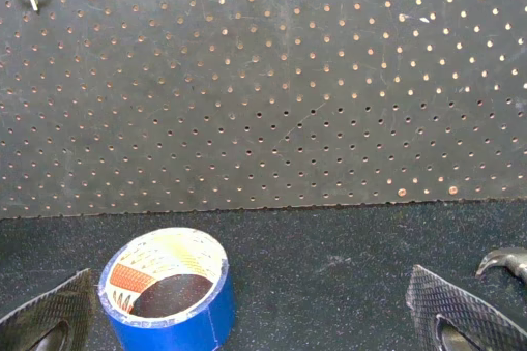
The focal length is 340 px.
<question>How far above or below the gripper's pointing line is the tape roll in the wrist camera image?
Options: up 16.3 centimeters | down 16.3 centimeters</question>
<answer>down 16.3 centimeters</answer>
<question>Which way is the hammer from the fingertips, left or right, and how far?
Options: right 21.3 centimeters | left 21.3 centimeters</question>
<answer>right 21.3 centimeters</answer>
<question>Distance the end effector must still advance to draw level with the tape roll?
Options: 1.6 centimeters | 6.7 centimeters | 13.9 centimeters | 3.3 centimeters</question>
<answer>13.9 centimeters</answer>
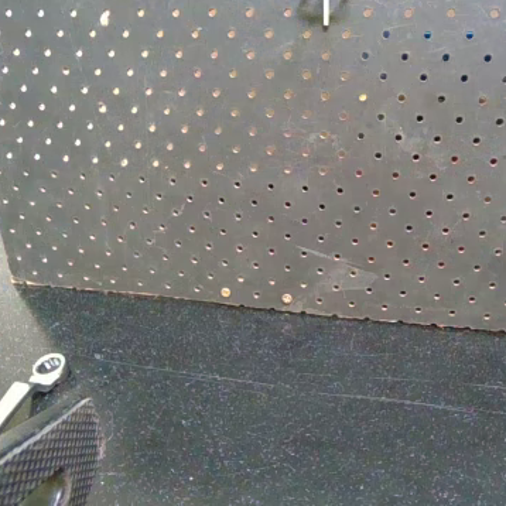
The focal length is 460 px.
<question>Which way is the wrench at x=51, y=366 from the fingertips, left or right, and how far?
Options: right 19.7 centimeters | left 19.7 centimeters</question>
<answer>left 19.7 centimeters</answer>
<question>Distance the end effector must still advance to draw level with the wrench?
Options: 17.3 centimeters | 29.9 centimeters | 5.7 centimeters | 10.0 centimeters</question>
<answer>17.3 centimeters</answer>
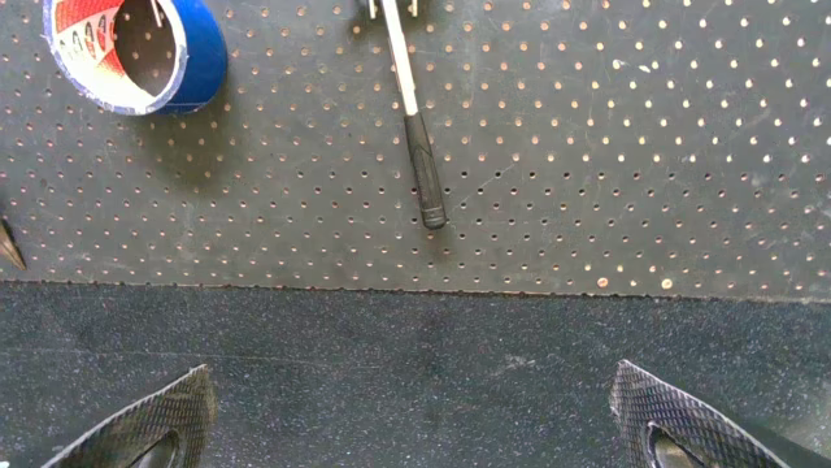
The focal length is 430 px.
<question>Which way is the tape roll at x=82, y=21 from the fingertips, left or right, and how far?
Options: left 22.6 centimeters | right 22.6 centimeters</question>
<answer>left 22.6 centimeters</answer>
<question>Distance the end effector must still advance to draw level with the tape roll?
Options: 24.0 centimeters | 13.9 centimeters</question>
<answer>24.0 centimeters</answer>
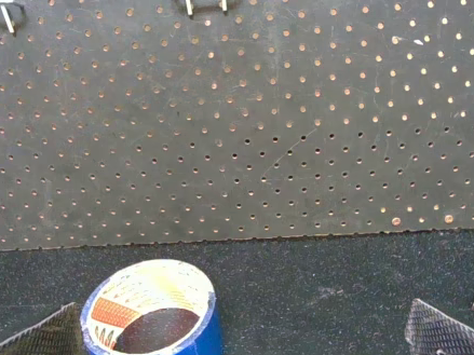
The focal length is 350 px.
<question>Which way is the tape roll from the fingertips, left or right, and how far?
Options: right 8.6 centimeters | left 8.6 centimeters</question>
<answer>left 8.6 centimeters</answer>
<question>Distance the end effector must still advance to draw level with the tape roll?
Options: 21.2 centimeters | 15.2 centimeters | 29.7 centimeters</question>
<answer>15.2 centimeters</answer>
